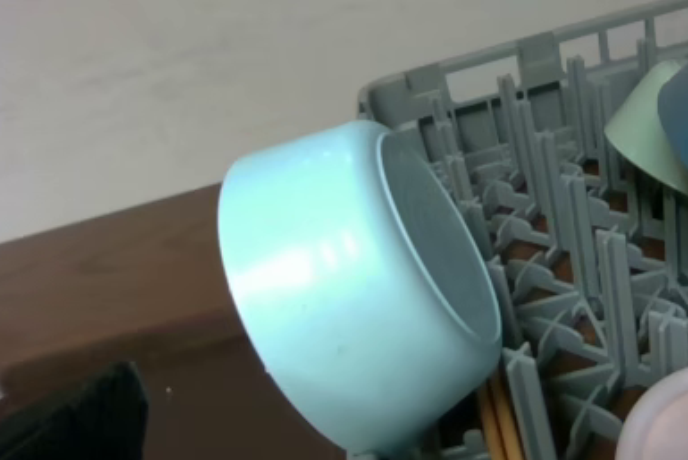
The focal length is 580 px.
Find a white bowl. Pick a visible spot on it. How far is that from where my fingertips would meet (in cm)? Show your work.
Where the fingertips would meet: pixel (416, 407), depth ≈ 9.5 cm
White bowl: pixel (349, 256), depth ≈ 16.3 cm
Forward = object depth - fingertip depth = 16.3 - 9.5 = 6.8 cm
Right of the fingertips ≈ -1.9 cm
Down from the fingertips ≈ -1.7 cm
Total distance = sqrt(forward^2 + right^2 + down^2) = sqrt(6.8^2 + (-1.9)^2 + (-1.7)^2) = 7.3 cm
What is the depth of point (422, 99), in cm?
48.0
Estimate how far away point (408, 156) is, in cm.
21.6
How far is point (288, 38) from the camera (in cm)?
56.8
